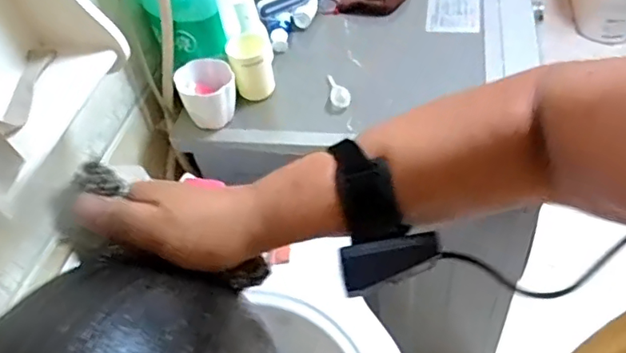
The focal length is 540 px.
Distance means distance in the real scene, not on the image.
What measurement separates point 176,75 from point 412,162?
0.615 meters

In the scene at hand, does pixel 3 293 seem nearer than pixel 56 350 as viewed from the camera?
No

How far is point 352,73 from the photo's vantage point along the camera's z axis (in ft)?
3.111

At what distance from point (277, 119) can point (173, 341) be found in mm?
633

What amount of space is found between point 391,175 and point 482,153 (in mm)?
60

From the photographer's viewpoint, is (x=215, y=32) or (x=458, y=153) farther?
(x=215, y=32)

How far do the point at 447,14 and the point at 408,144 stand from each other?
775 millimetres

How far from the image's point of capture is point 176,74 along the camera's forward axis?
87.6 cm

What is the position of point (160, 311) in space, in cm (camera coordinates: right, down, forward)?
(-8.5, 7.6, 30.5)

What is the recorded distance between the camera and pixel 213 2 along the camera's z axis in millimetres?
843

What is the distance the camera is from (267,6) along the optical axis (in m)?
1.064

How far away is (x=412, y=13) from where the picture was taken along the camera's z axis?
1.036m

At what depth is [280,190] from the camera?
35.4 cm

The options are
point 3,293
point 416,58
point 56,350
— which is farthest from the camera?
point 416,58

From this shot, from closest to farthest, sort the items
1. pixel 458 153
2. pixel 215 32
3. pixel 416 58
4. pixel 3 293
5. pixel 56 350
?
pixel 56 350, pixel 458 153, pixel 3 293, pixel 215 32, pixel 416 58

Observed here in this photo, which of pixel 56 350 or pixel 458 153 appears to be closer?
pixel 56 350

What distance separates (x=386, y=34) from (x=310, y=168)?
2.340 ft

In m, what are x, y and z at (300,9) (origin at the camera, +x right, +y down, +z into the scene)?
(-0.023, -0.328, 1.071)

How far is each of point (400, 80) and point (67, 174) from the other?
1.836 ft

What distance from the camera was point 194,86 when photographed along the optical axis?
2.915 feet

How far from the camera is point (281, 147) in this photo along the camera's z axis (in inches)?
33.39

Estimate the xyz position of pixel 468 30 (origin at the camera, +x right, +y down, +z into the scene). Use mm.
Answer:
(287, -268, 980)

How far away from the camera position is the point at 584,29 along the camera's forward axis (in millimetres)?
2235
